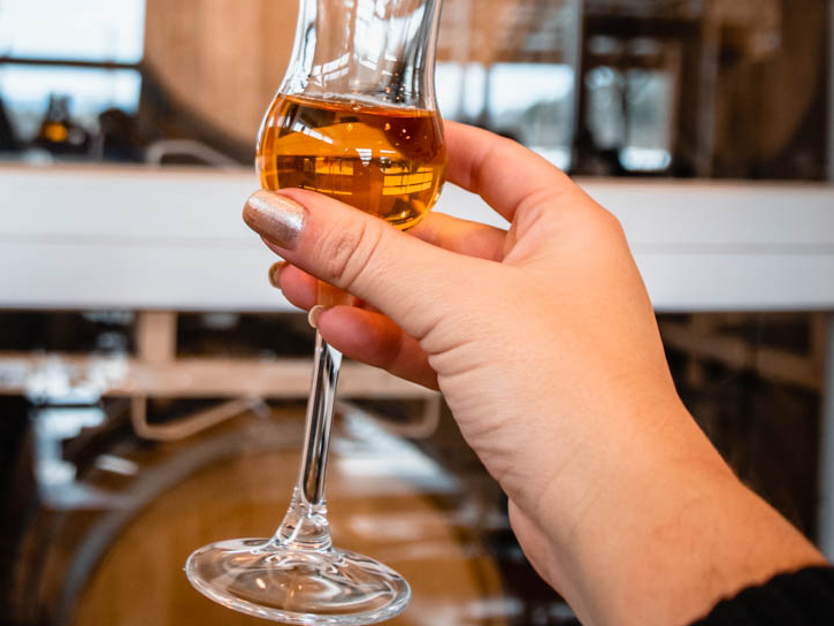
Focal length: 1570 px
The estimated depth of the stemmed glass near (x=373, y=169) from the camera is four hundred six millimetres.
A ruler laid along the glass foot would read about fifty-nine millimetres.
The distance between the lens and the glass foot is four hundred six millimetres.
